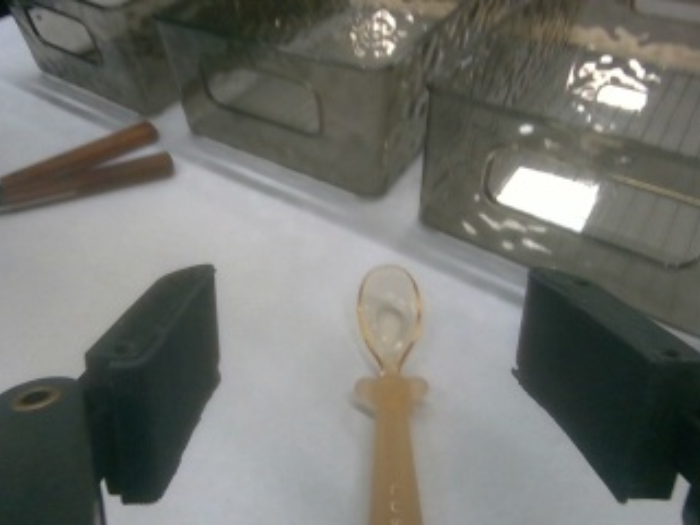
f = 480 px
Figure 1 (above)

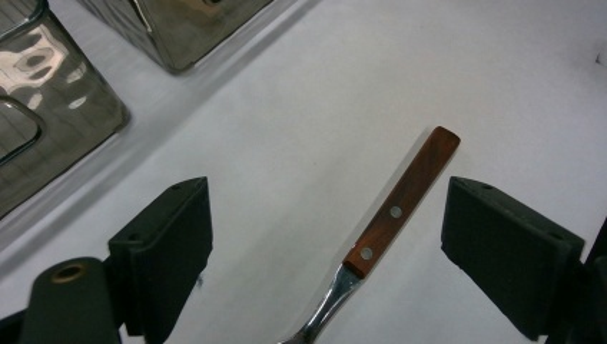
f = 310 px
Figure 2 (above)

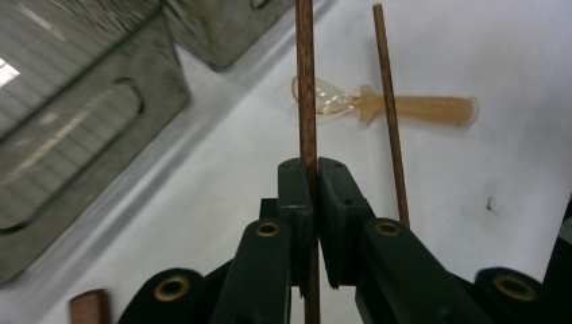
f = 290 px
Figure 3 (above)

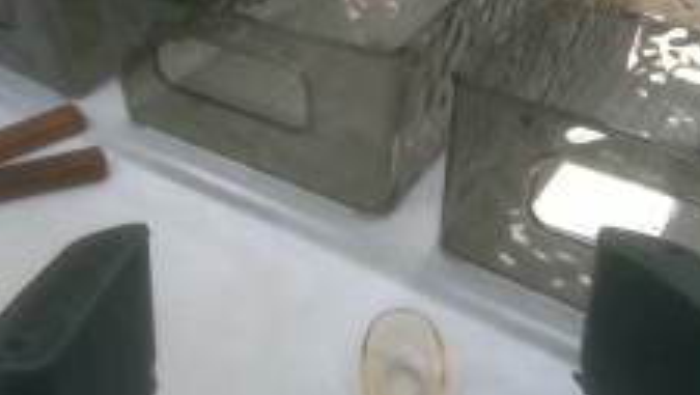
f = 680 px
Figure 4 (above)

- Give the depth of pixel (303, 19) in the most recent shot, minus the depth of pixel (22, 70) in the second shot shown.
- 30.5 cm
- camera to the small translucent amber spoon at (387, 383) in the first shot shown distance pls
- 18.2 cm
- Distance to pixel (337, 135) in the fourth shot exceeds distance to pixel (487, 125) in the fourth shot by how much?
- 4.3 cm
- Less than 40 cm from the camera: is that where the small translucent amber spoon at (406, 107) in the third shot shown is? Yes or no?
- Yes
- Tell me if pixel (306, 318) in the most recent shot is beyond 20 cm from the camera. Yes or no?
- Yes
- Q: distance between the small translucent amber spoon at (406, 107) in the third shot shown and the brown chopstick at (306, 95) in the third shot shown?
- 12.7 cm
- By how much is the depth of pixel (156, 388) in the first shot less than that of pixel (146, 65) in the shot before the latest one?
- 7.3 cm
